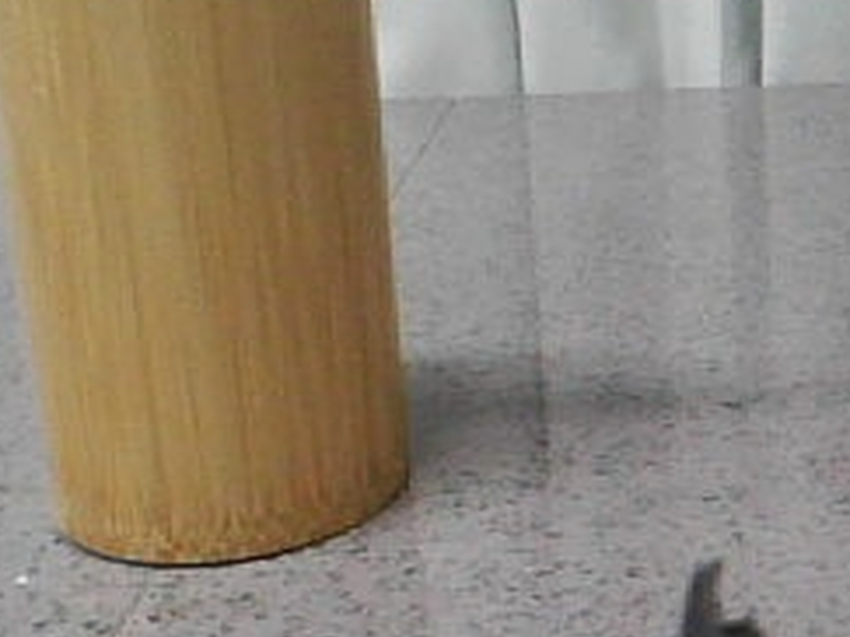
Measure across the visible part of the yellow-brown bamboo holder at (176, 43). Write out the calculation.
True span ~ 7.7 cm
Edges: (14, 247), (387, 215)
Span in pixels = sqrt((387 - 14)**2 + (247 - 215)**2) = 374 px
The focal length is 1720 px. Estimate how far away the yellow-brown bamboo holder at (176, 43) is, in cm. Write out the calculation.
Depth = focal length * true span / span in pixels = 1720 * 7.7 / 374 = 35.4 cm
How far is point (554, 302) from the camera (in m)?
0.520
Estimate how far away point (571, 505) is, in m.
0.388
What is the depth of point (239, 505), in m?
0.365
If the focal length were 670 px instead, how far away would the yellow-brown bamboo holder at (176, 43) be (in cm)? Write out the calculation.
Depth = focal length * true span / span in pixels = 670 * 7.7 / 374 = 13.8 cm
